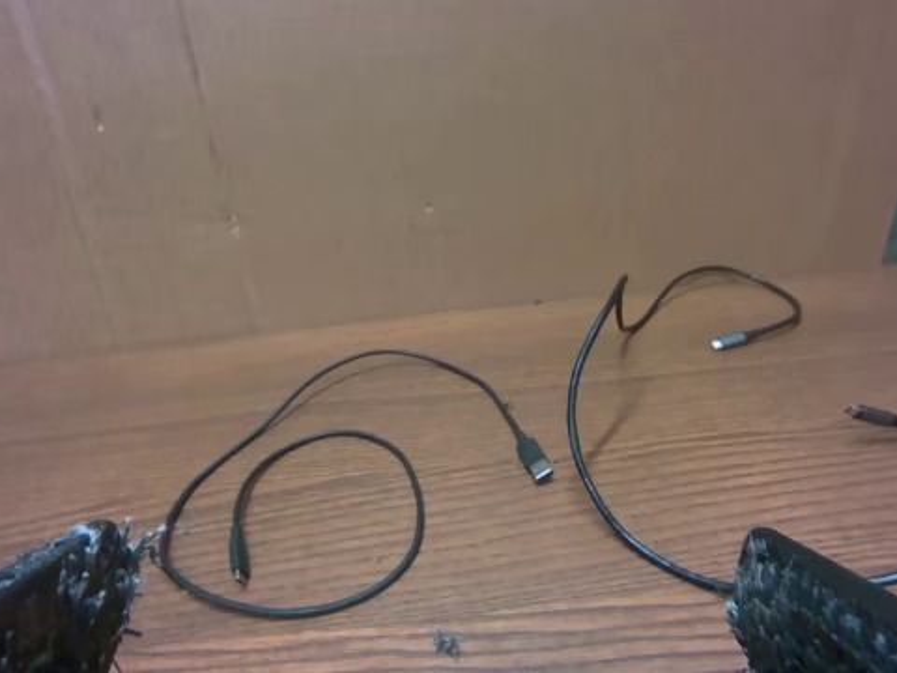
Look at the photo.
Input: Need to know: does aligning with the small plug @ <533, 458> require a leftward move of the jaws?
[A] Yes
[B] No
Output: B
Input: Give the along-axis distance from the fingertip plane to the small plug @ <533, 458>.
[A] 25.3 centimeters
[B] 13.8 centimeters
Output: A
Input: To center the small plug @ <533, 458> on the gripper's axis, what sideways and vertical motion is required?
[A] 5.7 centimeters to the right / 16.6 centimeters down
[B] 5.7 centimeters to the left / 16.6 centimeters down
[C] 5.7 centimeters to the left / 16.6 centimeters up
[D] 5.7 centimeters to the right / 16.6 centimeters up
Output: A
